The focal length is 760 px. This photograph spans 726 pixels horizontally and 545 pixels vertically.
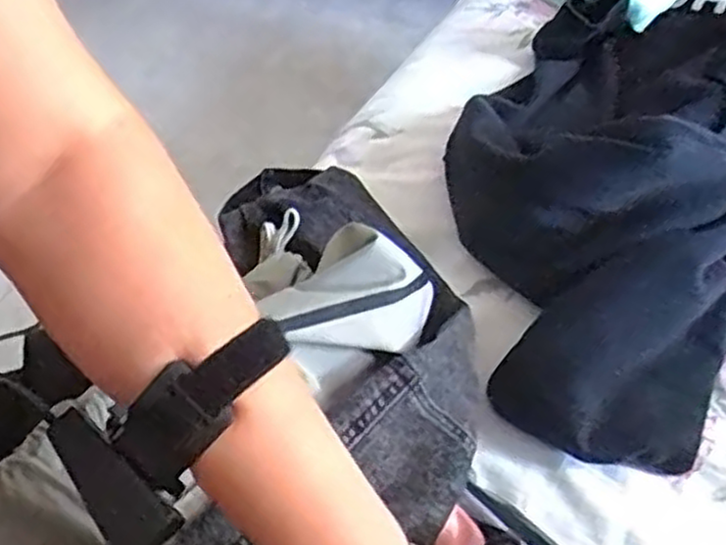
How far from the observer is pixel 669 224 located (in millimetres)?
633

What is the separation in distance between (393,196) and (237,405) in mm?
526

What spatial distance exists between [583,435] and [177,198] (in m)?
0.416

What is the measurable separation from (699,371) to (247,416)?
17.28 inches

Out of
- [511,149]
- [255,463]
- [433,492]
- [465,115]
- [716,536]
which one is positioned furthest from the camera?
[465,115]

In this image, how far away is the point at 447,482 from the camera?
0.485 m

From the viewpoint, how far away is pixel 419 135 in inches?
34.75

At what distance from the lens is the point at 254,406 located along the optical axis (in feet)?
1.045

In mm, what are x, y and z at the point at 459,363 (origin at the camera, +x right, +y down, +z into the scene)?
(67, 63, 539)

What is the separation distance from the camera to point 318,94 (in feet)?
6.698

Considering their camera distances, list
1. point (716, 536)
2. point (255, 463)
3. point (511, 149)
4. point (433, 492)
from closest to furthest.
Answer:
point (255, 463), point (433, 492), point (716, 536), point (511, 149)

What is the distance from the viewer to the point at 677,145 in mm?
610

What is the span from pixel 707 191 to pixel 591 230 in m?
0.095

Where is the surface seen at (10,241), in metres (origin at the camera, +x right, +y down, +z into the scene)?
(-0.145, -0.013, 0.307)

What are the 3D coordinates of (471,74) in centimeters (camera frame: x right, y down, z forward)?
(13.8, -25.2, 96.3)

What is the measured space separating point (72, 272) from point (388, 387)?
239mm

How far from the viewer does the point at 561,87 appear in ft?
3.066

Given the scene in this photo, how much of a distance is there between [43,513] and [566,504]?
393 mm

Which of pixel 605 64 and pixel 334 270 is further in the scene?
pixel 605 64

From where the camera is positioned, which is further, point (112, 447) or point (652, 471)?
point (652, 471)

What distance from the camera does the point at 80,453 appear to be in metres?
0.333

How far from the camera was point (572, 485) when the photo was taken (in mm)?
622

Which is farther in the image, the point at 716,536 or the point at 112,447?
the point at 716,536
